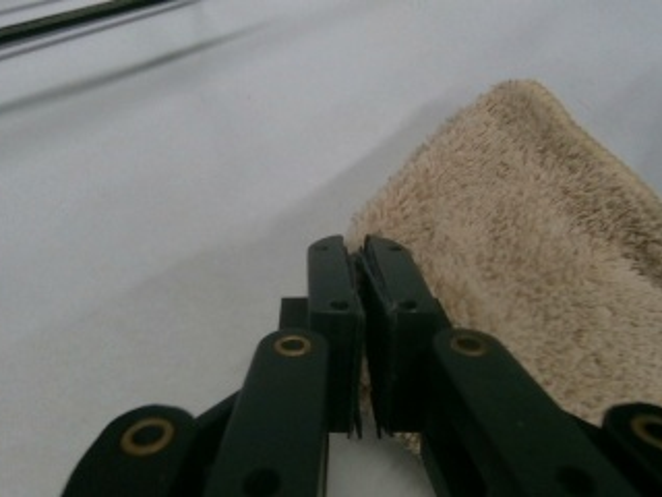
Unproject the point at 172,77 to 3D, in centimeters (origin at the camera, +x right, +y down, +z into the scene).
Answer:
(-5.5, -5.9, 15.3)

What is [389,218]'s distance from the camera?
130mm

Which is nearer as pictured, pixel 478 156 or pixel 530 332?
pixel 530 332

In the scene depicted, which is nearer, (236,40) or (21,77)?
(21,77)

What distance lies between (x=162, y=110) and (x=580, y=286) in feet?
0.47

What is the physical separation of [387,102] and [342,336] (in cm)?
12.5

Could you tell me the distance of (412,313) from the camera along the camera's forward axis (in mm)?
76

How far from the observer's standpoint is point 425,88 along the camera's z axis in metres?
0.19

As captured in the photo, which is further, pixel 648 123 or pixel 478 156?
pixel 648 123

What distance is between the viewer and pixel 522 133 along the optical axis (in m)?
0.17

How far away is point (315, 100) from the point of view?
0.548 ft

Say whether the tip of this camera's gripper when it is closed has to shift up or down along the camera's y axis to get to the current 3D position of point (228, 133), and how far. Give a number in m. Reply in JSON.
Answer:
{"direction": "up", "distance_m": 0.046}

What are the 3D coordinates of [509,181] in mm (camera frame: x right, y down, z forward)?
(62, -23, 159)

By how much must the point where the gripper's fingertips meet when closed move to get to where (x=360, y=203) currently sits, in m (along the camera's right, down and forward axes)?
(0.006, -0.022, 0.038)

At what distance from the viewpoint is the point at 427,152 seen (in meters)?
0.16

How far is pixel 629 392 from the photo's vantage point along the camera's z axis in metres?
0.12

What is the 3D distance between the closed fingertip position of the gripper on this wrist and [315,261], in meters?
0.02

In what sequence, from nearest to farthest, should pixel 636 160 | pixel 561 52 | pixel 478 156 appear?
pixel 478 156 → pixel 636 160 → pixel 561 52

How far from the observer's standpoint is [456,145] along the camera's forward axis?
162 millimetres

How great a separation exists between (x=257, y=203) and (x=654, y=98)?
0.709 ft

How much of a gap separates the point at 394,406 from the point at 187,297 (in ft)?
0.22

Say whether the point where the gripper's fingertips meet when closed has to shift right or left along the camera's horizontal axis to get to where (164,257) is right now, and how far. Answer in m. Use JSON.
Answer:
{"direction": "left", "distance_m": 0.051}

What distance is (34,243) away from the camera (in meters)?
0.12

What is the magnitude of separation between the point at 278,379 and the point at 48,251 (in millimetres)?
88

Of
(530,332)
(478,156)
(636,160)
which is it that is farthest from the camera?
(636,160)

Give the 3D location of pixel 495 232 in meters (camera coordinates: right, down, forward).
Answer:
(0.051, -0.005, 0.142)

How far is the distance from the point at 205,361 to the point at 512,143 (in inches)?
5.15
